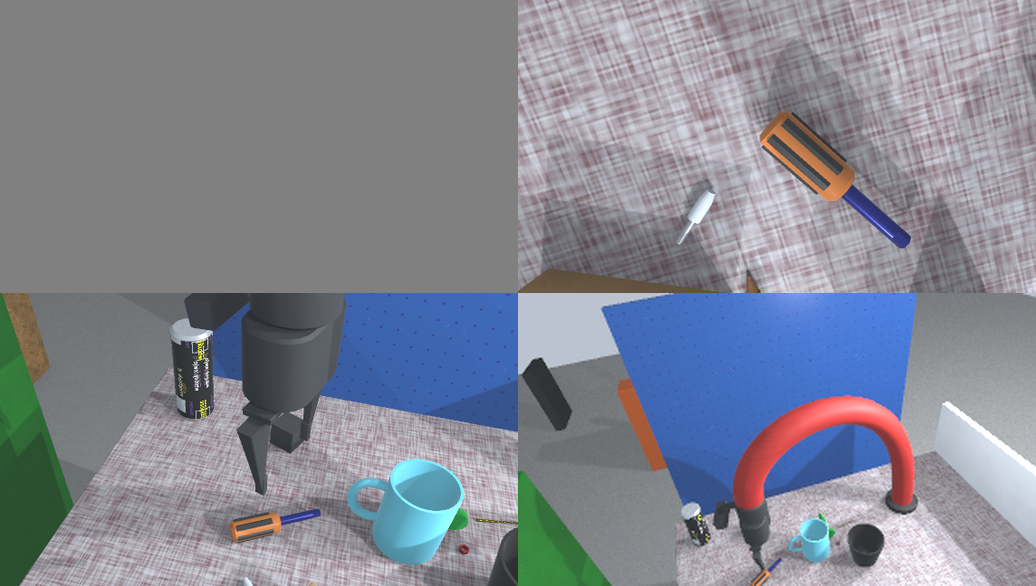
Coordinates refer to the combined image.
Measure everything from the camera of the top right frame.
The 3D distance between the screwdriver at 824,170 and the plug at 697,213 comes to eighty millimetres.
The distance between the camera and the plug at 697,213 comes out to two hundred fifty-nine millimetres.
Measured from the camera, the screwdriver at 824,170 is two hundred thirty-three millimetres away.
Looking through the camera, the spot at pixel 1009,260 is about two hundred fifty-seven millimetres away.
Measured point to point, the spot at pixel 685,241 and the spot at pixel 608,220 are forty-six millimetres apart.
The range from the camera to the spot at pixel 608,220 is two hundred seventy-two millimetres.
